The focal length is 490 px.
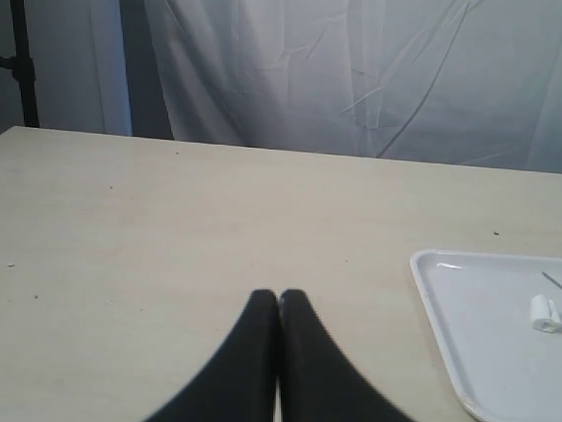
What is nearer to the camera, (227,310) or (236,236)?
(227,310)

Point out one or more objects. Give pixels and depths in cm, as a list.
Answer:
- metal skewer (558, 284): 45.9 cm
- tray (484, 346): 38.5 cm

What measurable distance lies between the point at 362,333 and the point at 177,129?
2.317 feet

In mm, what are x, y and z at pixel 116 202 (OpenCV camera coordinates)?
(-182, -9, 538)

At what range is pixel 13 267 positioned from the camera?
1.401 ft

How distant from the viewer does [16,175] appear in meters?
0.575

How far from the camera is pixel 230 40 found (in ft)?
2.619

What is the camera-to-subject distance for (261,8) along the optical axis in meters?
0.752

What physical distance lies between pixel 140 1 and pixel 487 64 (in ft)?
1.960

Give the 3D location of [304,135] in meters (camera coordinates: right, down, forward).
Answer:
(0.041, -0.133, 0.853)

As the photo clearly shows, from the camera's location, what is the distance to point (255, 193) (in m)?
0.580

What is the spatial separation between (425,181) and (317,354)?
0.590 m

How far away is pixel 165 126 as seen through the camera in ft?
3.288

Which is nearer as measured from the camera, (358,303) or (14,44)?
(358,303)

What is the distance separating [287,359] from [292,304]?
0.019 m

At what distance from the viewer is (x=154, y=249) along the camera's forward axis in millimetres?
468

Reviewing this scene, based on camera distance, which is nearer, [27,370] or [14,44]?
[27,370]

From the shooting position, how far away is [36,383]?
32.7 centimetres
